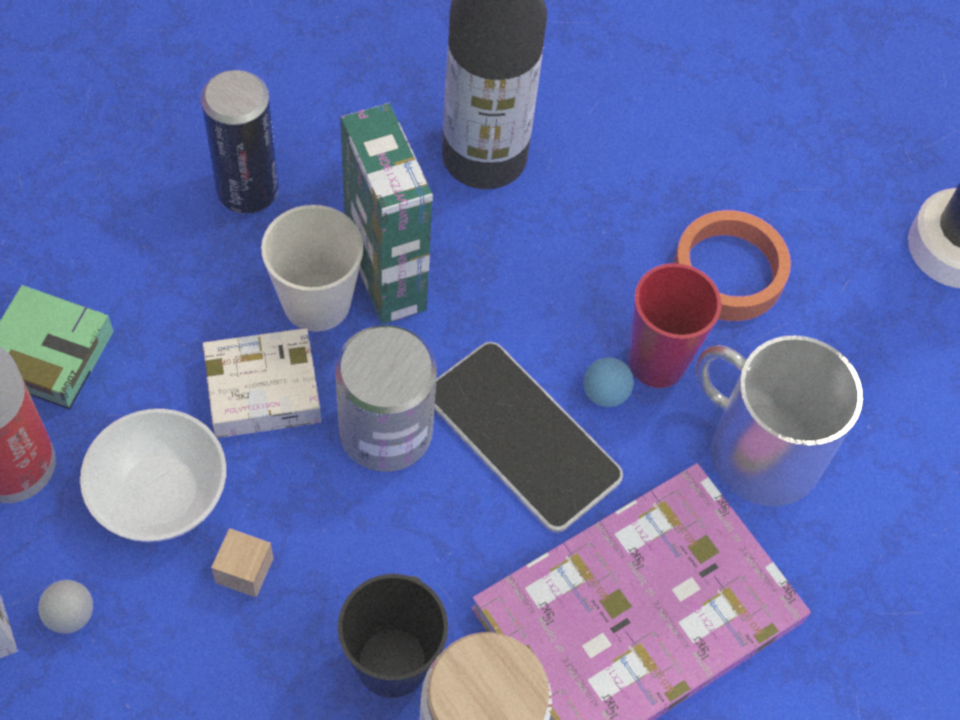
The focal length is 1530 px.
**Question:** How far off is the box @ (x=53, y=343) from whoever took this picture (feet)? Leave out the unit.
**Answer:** 3.9

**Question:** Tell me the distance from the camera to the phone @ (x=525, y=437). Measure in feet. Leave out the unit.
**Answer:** 4.0

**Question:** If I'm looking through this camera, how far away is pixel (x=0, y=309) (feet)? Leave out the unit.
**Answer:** 4.1

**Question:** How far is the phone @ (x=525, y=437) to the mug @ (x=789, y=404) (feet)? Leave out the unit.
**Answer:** 0.7

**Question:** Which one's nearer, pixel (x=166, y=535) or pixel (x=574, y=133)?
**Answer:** pixel (x=166, y=535)

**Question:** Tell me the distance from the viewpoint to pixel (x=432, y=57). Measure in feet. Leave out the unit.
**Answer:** 4.6

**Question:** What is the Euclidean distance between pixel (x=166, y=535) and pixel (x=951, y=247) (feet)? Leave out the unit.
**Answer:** 2.2

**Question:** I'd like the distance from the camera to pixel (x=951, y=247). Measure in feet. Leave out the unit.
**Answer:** 4.2

